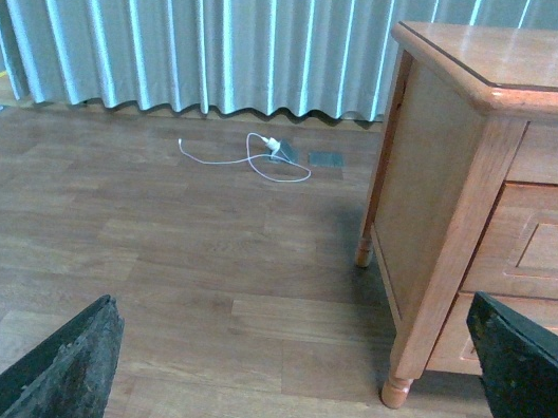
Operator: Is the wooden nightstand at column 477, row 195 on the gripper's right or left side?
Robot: Right, no doubt.
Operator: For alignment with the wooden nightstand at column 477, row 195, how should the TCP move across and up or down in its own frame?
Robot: It's 23.1 centimetres to the right and 11.9 centimetres down.
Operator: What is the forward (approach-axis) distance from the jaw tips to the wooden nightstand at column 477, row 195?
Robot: It's 31.8 centimetres.
